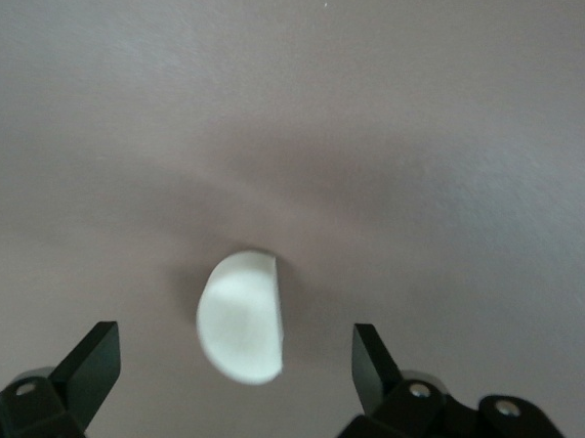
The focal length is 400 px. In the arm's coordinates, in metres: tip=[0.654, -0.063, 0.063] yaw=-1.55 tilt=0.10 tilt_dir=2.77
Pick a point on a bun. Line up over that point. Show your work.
Bun: pixel (242, 316)
Spot straight below the gripper: (242, 310)
Error right in the picture ≈ 0.000 m
Error up in the picture ≈ -0.003 m
Picture right, in the arm's axes = (cos(yaw), sin(yaw)) = (cos(-1.55), sin(-1.55)) = (0.021, -1.000)
Picture up, in the arm's axes = (-sin(yaw), cos(yaw)) = (1.000, 0.021)
Move = error right × picture right + error up × picture up = 0.000 × (0.021, -1.000) + (-0.003) × (1.000, 0.021) = (-0.003, 0.000) m
Target = tip + move = (0.654, -0.063) + (-0.003, 0.000) = (0.651, -0.063) m
Length of the move = √((-0.003)² + 0.000²) = 0.003 m
Lined up to begin with (within 0.02 m)? 0.003 < 0.02, so yes
